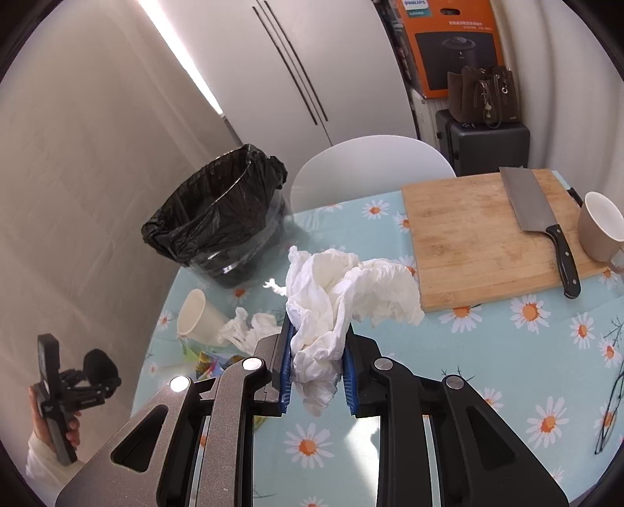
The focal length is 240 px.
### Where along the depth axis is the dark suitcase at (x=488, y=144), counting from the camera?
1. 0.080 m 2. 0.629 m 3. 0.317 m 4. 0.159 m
2.

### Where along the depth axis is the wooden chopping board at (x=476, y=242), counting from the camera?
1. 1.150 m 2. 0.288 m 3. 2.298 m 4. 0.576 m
2.

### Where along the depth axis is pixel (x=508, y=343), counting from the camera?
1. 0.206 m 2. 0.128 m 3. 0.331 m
1.

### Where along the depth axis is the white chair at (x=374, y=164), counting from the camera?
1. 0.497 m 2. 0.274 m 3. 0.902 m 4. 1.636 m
1.

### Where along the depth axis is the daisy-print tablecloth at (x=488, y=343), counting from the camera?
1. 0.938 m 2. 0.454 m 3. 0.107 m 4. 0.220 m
4.

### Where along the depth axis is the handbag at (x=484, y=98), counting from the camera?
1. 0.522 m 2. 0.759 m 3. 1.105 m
1.

